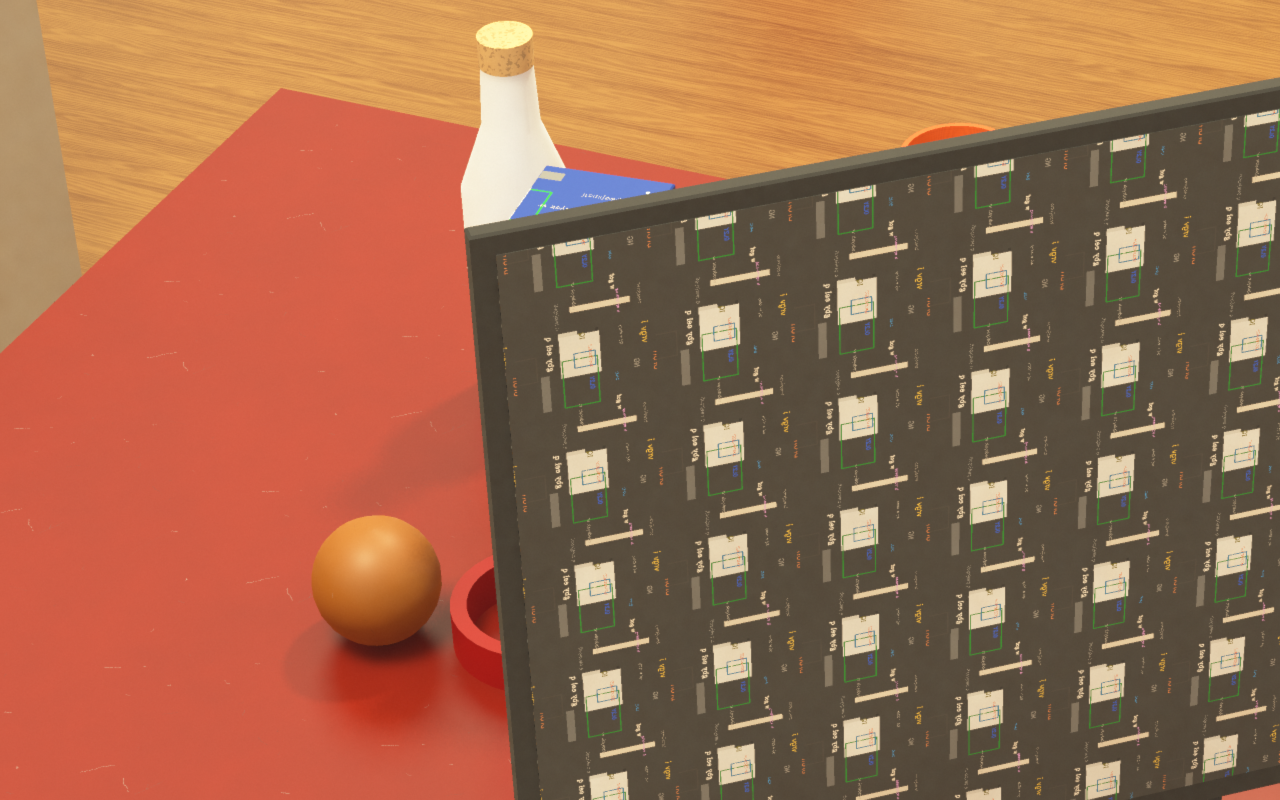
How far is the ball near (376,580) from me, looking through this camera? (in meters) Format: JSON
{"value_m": 1.73}

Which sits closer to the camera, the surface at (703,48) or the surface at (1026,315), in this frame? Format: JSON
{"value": "surface at (1026,315)"}

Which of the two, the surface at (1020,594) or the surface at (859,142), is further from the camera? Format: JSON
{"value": "surface at (859,142)"}

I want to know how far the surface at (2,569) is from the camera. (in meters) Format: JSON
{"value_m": 1.84}

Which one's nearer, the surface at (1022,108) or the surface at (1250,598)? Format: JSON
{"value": "surface at (1250,598)"}

